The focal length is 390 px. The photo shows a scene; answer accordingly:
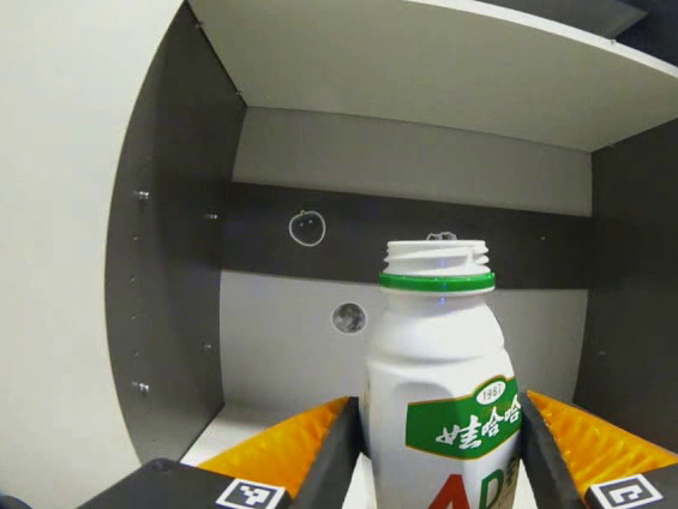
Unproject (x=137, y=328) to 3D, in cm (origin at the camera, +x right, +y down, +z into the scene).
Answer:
(-15.6, 6.5, 25.9)

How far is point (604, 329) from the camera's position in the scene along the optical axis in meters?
0.425

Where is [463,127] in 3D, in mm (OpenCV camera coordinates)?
(159, -189, 457)

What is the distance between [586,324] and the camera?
471 millimetres

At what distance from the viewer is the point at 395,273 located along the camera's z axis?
0.383ft

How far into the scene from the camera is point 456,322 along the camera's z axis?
4.19 inches

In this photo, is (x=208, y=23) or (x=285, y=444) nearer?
(x=285, y=444)

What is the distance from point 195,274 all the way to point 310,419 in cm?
29.2

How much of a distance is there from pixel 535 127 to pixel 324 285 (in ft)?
1.157

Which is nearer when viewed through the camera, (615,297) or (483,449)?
(483,449)

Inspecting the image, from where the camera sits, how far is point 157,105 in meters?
0.243

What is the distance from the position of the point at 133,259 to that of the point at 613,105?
1.564ft

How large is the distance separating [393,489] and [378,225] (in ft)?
1.265

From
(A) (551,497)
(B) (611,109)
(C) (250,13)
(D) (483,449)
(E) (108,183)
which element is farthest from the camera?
(B) (611,109)

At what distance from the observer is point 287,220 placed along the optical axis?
473mm

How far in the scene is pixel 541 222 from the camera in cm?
46.8

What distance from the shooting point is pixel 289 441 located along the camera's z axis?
114 mm

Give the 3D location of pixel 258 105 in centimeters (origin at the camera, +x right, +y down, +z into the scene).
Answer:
(-11.5, -21.5, 46.3)

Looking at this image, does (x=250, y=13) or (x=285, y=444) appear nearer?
(x=285, y=444)

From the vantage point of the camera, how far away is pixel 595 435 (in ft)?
0.287

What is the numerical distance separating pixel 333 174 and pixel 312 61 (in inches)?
6.84

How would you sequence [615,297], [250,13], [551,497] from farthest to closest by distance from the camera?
1. [615,297]
2. [250,13]
3. [551,497]

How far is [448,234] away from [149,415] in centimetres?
40.4
